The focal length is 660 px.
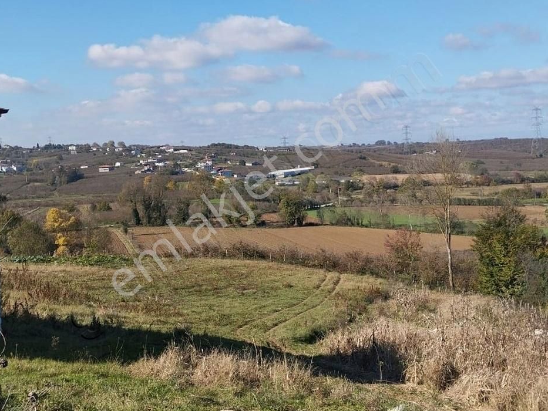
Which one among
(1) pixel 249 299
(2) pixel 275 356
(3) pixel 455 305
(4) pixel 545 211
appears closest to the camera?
(2) pixel 275 356

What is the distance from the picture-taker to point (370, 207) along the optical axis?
4774cm

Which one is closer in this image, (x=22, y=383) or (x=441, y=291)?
(x=22, y=383)

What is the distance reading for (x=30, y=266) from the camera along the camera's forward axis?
1032 inches

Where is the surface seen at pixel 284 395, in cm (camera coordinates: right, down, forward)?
(14, 259, 896)

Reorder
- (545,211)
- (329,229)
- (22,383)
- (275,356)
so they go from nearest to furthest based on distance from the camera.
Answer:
(22,383) < (275,356) < (329,229) < (545,211)

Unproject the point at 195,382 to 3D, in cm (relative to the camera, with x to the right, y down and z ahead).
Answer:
(-112, 254, 939)

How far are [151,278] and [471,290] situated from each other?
13.3 metres

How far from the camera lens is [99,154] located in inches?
2888

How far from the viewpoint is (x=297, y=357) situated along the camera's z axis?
42.9ft

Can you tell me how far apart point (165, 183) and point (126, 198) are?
4061 mm

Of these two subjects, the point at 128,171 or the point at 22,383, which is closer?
the point at 22,383

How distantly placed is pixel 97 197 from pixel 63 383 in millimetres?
39347

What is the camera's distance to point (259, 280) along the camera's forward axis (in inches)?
1073

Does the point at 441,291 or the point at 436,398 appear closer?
the point at 436,398

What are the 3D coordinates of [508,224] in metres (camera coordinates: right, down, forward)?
(9.80, 0.80, 27.75)

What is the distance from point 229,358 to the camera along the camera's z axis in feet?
32.9

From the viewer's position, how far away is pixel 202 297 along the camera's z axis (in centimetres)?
2279

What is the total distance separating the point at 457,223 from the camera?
116ft

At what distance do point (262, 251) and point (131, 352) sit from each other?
22.3 metres

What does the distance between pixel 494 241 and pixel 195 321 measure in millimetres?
14293

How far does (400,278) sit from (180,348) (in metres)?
19.2

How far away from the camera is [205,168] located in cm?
5233
